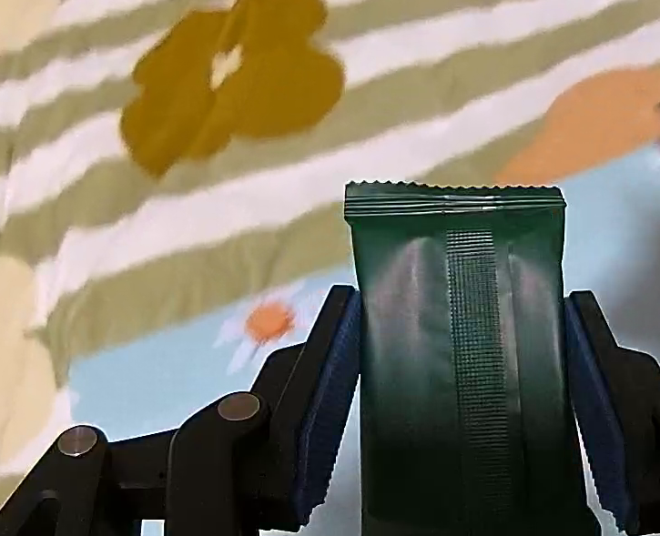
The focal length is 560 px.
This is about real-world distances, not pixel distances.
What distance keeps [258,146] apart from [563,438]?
0.495 m

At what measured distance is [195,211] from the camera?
52.5 centimetres

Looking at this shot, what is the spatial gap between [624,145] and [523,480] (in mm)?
478

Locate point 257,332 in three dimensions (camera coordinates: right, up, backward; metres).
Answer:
(-0.039, -0.035, -0.297)

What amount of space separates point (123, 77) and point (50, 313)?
29.4cm

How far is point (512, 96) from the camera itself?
1.835 ft

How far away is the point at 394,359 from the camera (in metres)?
0.121

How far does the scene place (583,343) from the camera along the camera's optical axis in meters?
0.099

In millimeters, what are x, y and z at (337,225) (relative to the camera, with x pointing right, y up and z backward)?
(7, 39, -512)

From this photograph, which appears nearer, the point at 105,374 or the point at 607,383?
the point at 607,383

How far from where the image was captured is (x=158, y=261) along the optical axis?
0.497m

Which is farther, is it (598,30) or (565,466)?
(598,30)

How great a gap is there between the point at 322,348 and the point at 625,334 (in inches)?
8.84

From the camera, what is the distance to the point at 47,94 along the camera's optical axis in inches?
24.45

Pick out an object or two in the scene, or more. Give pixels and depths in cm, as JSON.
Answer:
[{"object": "dark green snack packet", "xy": [469, 389], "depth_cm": 11.6}, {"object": "green-striped flowered blanket", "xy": [100, 79], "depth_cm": 62.2}]

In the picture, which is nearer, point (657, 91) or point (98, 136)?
point (657, 91)

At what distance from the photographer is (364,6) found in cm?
64.1

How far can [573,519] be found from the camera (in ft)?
0.341
